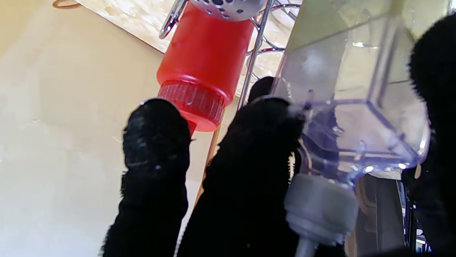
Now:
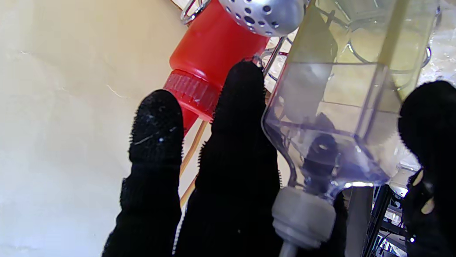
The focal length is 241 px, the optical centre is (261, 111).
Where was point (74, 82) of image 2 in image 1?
[82, 139]
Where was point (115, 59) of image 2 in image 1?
[116, 111]
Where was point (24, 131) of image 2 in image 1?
[41, 193]
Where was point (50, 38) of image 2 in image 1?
[56, 104]
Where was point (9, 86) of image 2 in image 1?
[24, 153]
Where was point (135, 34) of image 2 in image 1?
[131, 86]
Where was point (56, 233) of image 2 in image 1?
out of view
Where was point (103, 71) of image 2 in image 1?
[107, 124]
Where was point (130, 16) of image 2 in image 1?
[124, 71]
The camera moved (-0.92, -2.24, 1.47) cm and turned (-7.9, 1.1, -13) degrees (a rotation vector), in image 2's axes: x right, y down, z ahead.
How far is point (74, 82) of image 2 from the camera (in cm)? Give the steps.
Same point in image 1: (82, 139)
Lens distortion: small
With the camera's turn undone = (82, 139) rotated by (7.9, -1.1, 13) degrees = (76, 64)
Shift in y = 64 - 82 = -18 px
Pixels from centre = 64 - 111 = -47 px
Depth = (focal length × move down - pixels from centre × move ahead) / shift = (241 × (-2.24) - (-47) × 1.47) / (-18) = (-539.84 - (-69.09)) / (-18) = -470.75 / (-18) = 26.2 cm
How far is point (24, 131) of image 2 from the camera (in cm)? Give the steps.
Same point in image 1: (41, 193)
Lens distortion: small
With the camera's turn undone = (41, 193) rotated by (7.9, -1.1, 13) degrees = (28, 108)
Shift in y = 108 - 131 = -23 px
Pixels from centre = 108 - 111 = -3 px
Depth = (focal length × move down - pixels from centre × move ahead) / shift = (241 × (-2.24) - (-3) × 1.47) / (-23) = (-539.84 - (-4.41)) / (-23) = -535.43 / (-23) = 23.3 cm
